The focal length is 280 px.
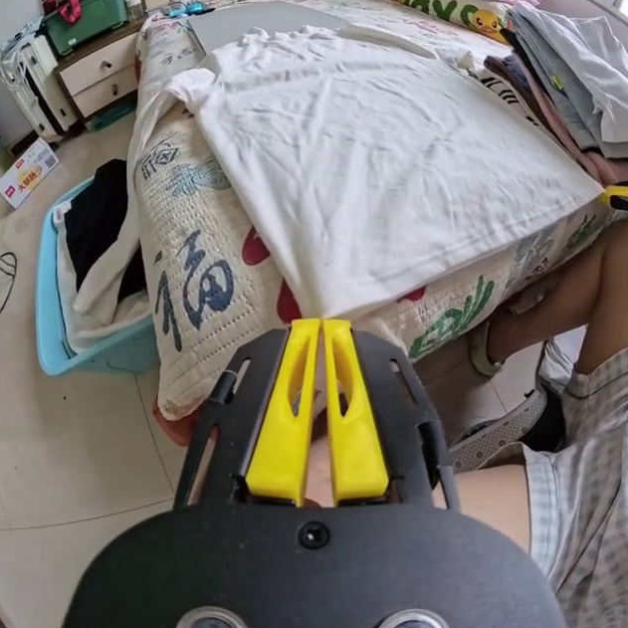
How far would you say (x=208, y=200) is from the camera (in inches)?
10.61

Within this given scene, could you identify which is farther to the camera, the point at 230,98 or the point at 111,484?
the point at 111,484

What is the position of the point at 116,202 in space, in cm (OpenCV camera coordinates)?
(-45.4, -25.5, 51.9)

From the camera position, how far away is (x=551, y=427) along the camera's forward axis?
1.139 feet

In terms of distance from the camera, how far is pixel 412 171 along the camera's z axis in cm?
26.8

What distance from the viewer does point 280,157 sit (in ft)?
0.891

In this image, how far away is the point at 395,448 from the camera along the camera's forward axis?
0.067 m

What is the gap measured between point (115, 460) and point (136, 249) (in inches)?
23.13

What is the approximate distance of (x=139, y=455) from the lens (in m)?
0.616

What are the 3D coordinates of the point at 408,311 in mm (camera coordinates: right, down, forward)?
(93, -3, 266)

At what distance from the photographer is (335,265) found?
0.725 feet

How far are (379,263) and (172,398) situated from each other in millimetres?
239

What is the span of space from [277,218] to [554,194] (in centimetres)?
40.3

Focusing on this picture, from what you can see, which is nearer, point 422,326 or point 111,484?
point 422,326

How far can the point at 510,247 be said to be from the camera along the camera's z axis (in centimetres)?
29.8

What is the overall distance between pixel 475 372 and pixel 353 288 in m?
0.690

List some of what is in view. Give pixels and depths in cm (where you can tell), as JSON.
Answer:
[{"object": "white long sleeve", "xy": [377, 138], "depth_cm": 28.8}, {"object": "blue bin", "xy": [54, 335]}]

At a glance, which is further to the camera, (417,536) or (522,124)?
(522,124)
